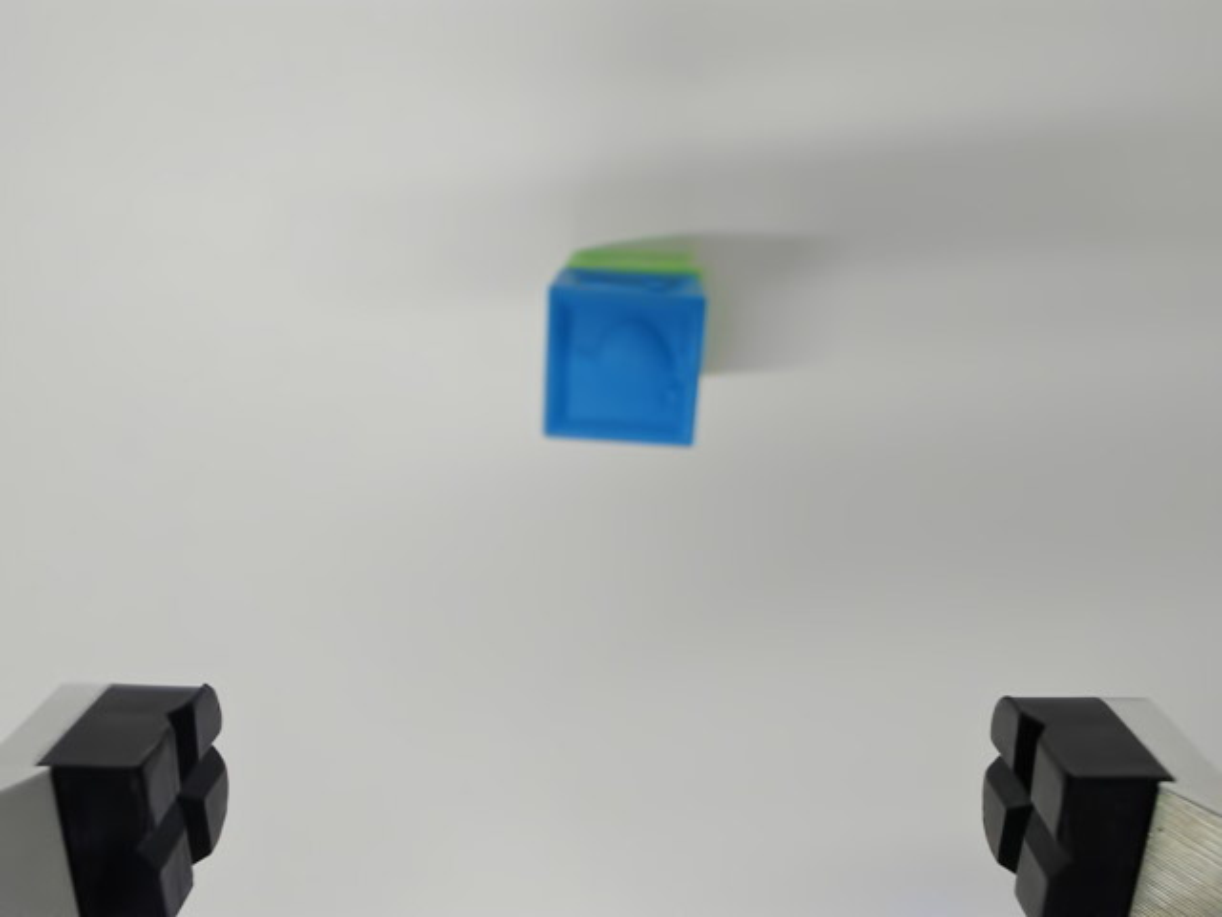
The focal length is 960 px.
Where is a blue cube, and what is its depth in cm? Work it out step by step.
Pixel: (625, 333)
Endpoints: (549, 352), (699, 361)
Apparent size = √((699 - 549)² + (361 - 352)²) = 150 px
Physical size ≈ 5.2 cm
Distance = focal length × physical size / apparent size = 960 × 5.2 / 150 = 33.3 cm
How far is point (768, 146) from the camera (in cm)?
41.4
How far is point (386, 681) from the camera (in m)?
0.490
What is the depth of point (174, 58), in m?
0.407
